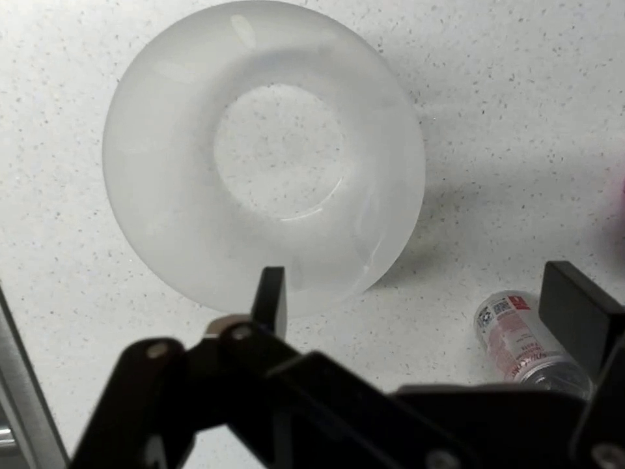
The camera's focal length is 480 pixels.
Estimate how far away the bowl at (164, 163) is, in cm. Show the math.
Real span ≈ 19.4 cm
Opposite edges: (102, 147), (424, 167)
Span in pixels = √((424 − 102)² + (167 − 147)²) = 323 px
Distance = focal length × real span / span in pixels = 480 × 19.4 / 323 = 28.8 cm
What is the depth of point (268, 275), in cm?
15.0
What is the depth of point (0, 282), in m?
0.41
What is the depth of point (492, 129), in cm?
36.6
